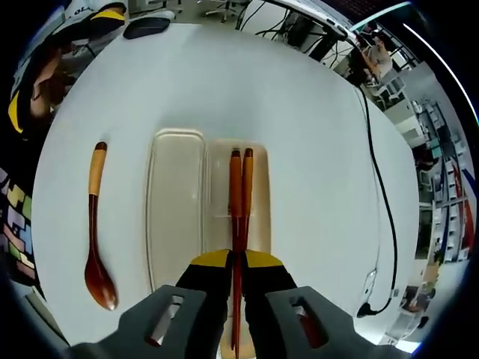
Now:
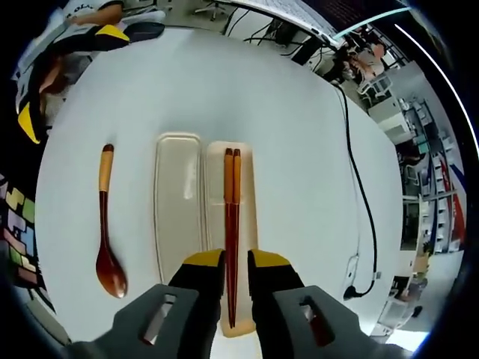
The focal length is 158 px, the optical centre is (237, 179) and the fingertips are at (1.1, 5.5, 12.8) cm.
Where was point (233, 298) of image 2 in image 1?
[236, 319]
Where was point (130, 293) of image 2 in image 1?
[121, 305]
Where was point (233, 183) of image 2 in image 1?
[242, 188]
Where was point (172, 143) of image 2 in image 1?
[171, 140]
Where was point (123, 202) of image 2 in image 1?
[114, 206]
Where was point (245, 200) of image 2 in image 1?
[257, 206]
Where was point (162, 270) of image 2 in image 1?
[154, 283]
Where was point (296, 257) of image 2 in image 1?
[305, 269]
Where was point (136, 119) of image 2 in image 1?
[133, 114]
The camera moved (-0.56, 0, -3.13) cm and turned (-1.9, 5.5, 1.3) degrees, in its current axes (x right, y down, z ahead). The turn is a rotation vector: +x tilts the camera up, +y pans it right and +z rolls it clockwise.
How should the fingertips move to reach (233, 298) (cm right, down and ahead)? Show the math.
Match in image 1: (236, 319)
Lens distortion: too large to triangulate
Depth ≈ 15.3 cm
Right of the camera ≈ -0.6 cm
Down from the camera ≈ 14.5 cm
From the fingertips = (right, down, depth) - fingertips = (-0.6, 14.5, 15.3) - (1.1, 5.5, 12.8) = (-1.7, 9.0, 2.5) cm
If I closed now, would that point be between the fingertips? no
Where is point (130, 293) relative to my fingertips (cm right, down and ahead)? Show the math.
Match in image 1: (121, 305)
Lens distortion: too large to triangulate
Depth ≈ 11.6 cm
Right of the camera ≈ -12.6 cm
Down from the camera ≈ 13.4 cm
From the fingertips = (right, down, depth) - fingertips = (-12.6, 13.4, 11.6) - (1.1, 5.5, 12.8) = (-13.7, 7.9, -1.2) cm
If I closed now, would that point be between the fingertips? no
